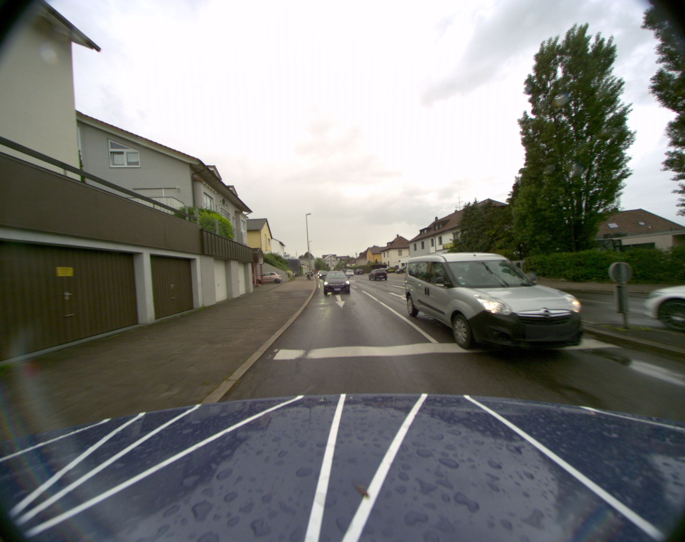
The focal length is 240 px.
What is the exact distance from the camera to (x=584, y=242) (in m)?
15.4

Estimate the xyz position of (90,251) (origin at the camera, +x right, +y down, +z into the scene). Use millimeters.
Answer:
(-6001, -526, 5702)

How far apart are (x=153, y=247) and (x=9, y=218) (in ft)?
11.3

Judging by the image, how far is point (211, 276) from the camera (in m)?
11.5

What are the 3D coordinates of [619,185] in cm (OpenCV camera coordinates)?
(1530, -486, 1337)

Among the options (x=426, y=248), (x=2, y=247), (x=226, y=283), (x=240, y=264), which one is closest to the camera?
(x=2, y=247)

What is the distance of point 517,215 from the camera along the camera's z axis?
57.0 feet

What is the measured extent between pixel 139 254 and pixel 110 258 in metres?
0.73

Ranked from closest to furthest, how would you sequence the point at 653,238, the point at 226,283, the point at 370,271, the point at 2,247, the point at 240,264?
1. the point at 2,247
2. the point at 226,283
3. the point at 240,264
4. the point at 653,238
5. the point at 370,271

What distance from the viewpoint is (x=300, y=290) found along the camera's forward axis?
19.4 m

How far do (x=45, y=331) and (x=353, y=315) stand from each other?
7.57 m

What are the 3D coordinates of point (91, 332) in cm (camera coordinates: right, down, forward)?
(-612, 143, 584)

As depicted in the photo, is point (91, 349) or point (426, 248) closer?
point (91, 349)

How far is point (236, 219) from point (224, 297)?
16847mm

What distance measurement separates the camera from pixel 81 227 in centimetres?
544

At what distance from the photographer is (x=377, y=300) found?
12.7 m

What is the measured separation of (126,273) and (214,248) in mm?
4690

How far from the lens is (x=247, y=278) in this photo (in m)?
18.0

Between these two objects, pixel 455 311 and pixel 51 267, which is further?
pixel 51 267

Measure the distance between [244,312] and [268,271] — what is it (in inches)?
1017

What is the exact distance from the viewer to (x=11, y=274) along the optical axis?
4424mm

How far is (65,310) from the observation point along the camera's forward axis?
5288mm

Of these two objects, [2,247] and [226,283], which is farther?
[226,283]
